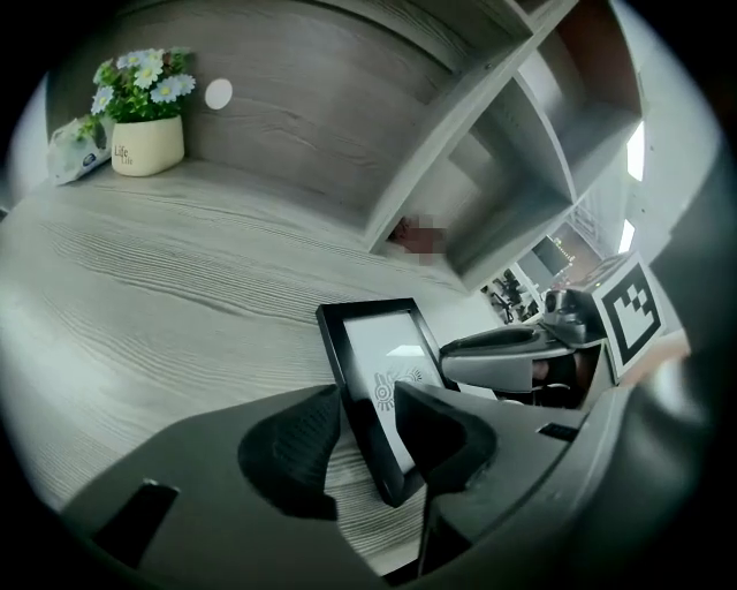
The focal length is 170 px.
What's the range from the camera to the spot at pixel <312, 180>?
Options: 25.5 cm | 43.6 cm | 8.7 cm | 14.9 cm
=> 25.5 cm
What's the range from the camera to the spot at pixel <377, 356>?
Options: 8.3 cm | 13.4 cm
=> 13.4 cm
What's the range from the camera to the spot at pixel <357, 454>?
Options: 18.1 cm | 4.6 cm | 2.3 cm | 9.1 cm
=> 9.1 cm
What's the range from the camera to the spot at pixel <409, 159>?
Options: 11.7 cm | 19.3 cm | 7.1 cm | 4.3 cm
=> 19.3 cm
